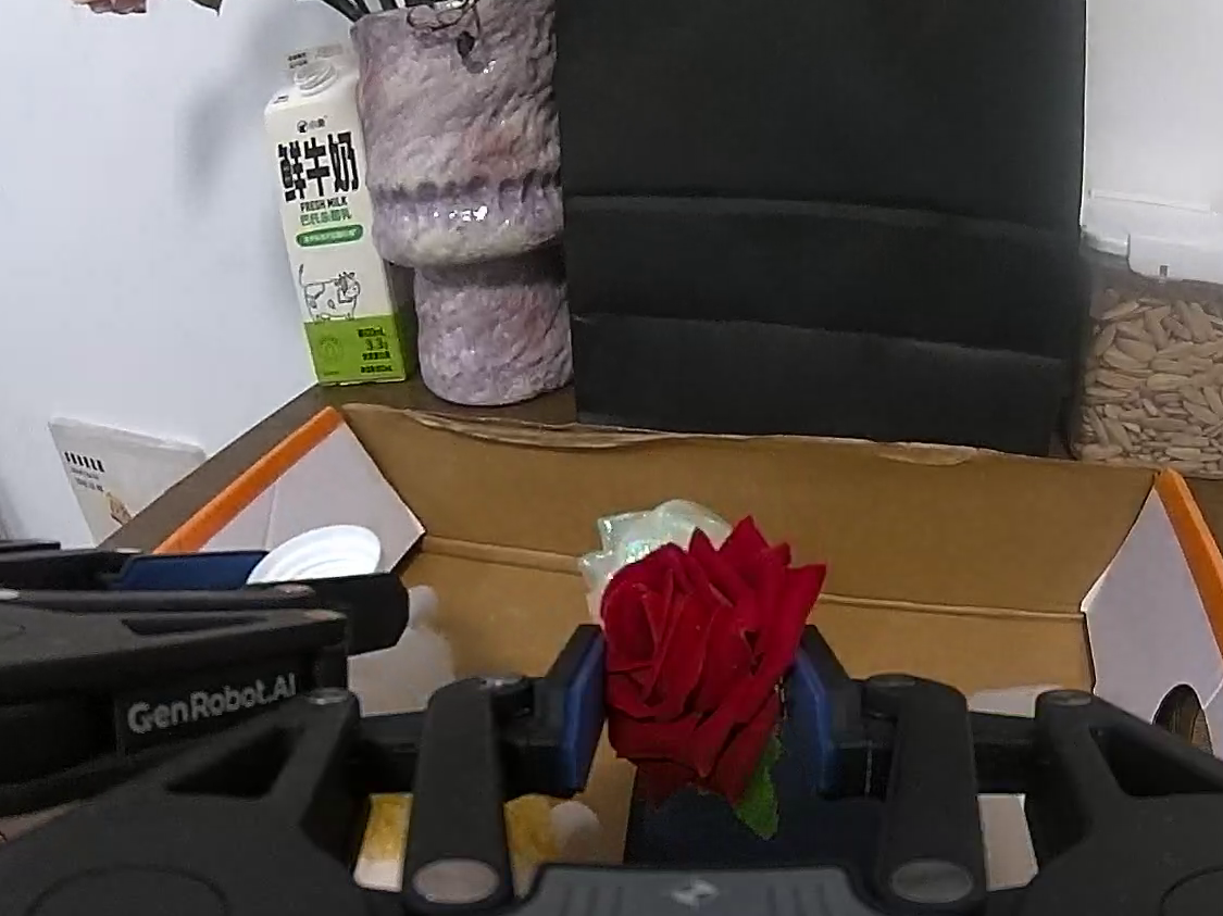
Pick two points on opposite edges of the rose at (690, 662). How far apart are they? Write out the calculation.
True size ≈ 2.9 cm
Opposite edges: (603, 645), (784, 681)
Size in pixels = √((784 − 603)² + (681 − 645)²) = 185 px
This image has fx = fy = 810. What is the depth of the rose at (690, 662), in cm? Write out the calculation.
Depth = focal length × true size ÷ size in pixels = 810 × 2.9 ÷ 185 = 12.7 cm
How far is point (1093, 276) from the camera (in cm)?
34.1
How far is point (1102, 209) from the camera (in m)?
0.373
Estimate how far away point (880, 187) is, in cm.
35.2
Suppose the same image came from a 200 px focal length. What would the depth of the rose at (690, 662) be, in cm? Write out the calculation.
Depth = focal length × true size ÷ size in pixels = 200 × 2.9 ÷ 185 = 3.1 cm
